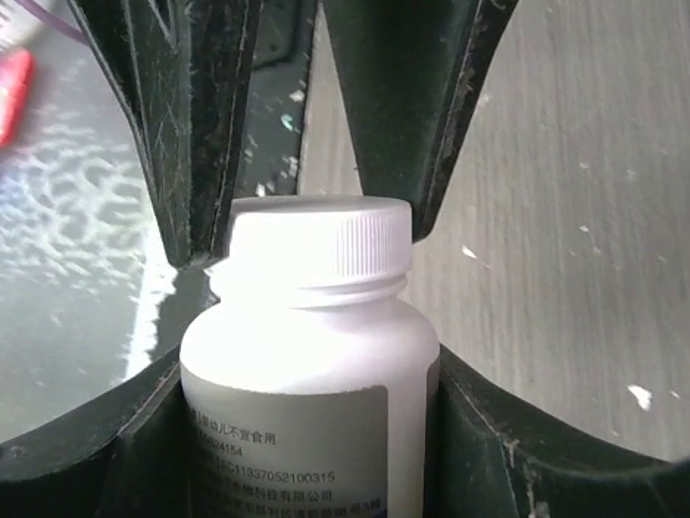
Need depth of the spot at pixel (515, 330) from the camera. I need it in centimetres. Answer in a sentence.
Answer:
The spot at pixel (515, 330) sits 28.6 centimetres from the camera.
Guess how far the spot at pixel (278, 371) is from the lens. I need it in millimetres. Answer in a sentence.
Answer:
The range from the camera to the spot at pixel (278, 371) is 91 millimetres.
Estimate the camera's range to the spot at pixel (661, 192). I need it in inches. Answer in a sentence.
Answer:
The z-distance from the camera to the spot at pixel (661, 192) is 10.9 inches.
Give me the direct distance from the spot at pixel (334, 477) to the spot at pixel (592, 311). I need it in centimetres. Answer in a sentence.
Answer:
The direct distance between the spot at pixel (334, 477) and the spot at pixel (592, 311) works out to 21.4 centimetres.
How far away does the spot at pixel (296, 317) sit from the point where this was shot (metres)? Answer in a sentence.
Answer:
The distance from the camera to the spot at pixel (296, 317) is 0.095 metres.
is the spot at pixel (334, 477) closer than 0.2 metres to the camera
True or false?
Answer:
true
